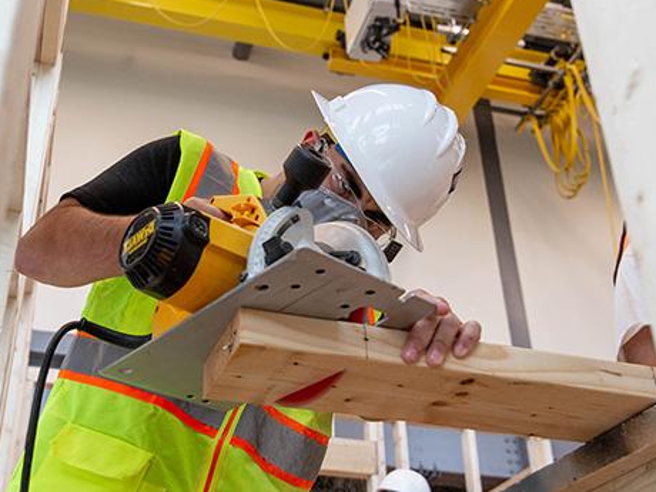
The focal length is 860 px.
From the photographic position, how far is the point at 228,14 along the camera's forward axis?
461 cm

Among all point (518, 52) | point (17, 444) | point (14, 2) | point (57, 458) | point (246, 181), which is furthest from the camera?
point (518, 52)

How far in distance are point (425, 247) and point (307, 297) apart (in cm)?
395

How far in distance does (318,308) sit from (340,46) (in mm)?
3951

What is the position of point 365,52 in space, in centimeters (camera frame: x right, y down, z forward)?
(18, -97, 430)

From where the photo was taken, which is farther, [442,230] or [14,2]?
[442,230]

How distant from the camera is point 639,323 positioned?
1.98m

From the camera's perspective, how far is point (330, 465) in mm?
3700

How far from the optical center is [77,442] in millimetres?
1416

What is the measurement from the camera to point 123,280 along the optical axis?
158 cm

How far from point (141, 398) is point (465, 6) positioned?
11.3ft

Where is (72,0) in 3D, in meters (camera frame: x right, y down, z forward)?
(-1.33, -1.28, 4.33)

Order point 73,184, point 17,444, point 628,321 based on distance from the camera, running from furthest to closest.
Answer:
point 73,184 → point 17,444 → point 628,321

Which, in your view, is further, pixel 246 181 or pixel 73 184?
pixel 73 184

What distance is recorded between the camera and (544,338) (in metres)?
4.80

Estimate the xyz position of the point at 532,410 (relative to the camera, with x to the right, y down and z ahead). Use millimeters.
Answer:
(257, 208, 1128)

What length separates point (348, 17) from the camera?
434 cm

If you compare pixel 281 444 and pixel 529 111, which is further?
pixel 529 111

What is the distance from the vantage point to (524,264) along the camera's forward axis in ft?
16.5

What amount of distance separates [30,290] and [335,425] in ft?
6.64

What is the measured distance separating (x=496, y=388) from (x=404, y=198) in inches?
22.4

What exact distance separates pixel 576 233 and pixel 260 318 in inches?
184

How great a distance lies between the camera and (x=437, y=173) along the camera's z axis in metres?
1.58
